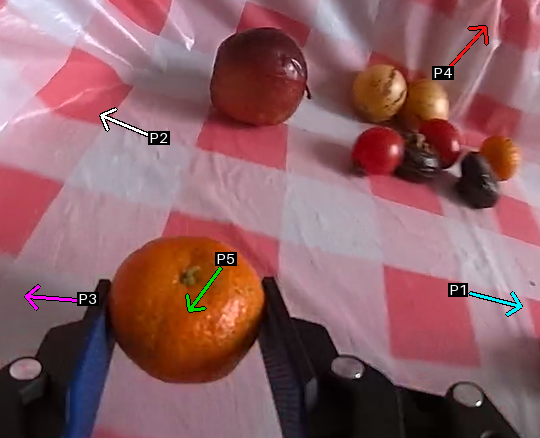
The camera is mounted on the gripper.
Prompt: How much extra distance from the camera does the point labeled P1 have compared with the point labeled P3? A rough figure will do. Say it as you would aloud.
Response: eight centimetres

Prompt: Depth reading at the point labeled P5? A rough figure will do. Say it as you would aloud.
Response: ten centimetres

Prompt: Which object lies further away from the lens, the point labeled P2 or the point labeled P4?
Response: the point labeled P4

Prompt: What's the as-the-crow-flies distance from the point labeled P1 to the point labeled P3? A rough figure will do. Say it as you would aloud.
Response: twenty-seven centimetres

